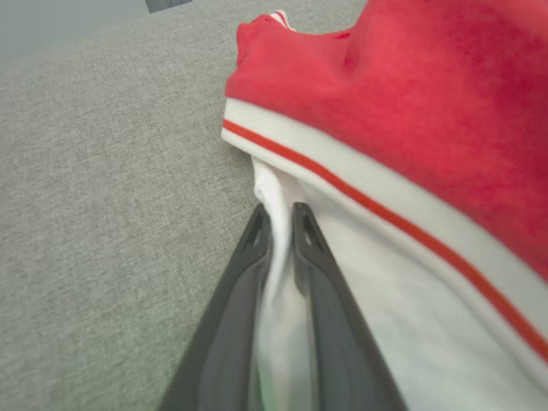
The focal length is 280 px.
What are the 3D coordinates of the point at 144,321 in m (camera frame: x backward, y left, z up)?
(-0.089, 0.041, -0.037)

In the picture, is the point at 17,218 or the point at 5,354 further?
the point at 17,218

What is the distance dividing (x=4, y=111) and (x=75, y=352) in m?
0.146

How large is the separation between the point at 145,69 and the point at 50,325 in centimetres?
13.8

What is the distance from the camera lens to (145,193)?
0.112 meters

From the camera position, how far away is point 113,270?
3.81 inches

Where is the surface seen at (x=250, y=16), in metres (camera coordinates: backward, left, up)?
(-0.186, 0.016, 0.130)

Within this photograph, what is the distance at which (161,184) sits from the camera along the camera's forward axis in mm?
114

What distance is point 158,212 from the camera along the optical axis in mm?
108

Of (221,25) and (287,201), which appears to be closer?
(287,201)

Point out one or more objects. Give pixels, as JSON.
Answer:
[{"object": "garment", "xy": [420, 113]}]

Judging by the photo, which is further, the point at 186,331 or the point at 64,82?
the point at 64,82

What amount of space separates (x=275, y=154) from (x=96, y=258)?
2.96 inches

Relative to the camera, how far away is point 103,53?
173 mm

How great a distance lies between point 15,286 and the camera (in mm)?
95

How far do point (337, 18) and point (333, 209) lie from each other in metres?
0.155

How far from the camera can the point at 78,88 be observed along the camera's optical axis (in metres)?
0.152

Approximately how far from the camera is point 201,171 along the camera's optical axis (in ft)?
0.383
